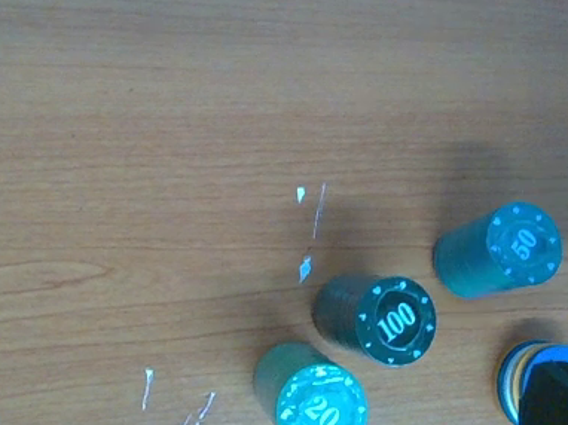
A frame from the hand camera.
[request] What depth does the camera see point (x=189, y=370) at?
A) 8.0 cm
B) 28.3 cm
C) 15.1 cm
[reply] B)
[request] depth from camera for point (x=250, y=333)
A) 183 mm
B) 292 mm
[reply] B)
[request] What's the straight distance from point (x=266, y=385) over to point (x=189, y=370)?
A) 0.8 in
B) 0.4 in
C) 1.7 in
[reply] C)
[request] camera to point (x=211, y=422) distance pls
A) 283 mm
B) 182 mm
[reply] A)
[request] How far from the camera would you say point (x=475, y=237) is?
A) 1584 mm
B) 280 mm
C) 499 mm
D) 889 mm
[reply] B)
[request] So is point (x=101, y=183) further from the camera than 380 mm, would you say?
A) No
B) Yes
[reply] A)
